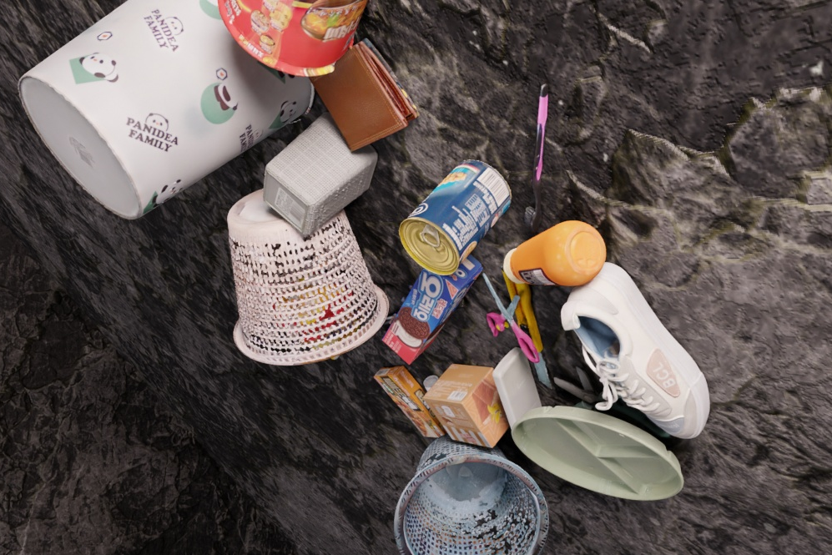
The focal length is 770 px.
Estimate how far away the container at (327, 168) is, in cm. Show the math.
Opposite edges: (290, 224), (372, 148)
Real span across the view ≈ 13.7 cm
Span in the image = √((372 - 290)² + (224 - 148)²) = 112 px
Depth = focal length · real span / span in the image = 770 · 13.7 / 112 = 94.2 cm
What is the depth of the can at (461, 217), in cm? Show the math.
Opposite edges: (499, 173), (414, 261)
Real span across the view ≈ 13.1 cm
Span in the image = √((499 - 414)² + (261 - 173)²) = 122 px
Depth = focal length · real span / span in the image = 770 · 13.1 / 122 = 82.7 cm
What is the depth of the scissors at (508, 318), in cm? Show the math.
Opposite edges: (482, 273), (539, 362)
Real span across the view ≈ 13.3 cm
Span in the image = √((539 - 482)² + (362 - 273)²) = 106 px
Depth = focal length · real span / span in the image = 770 · 13.3 / 106 = 96.6 cm
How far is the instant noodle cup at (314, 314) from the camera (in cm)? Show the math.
Opposite edges: (259, 322), (370, 322)
Real span across the view ≈ 18.2 cm
Span in the image = 370 - 259 = 111 px
Depth = focal length · real span / span in the image = 770 · 18.2 / 111 = 126.3 cm
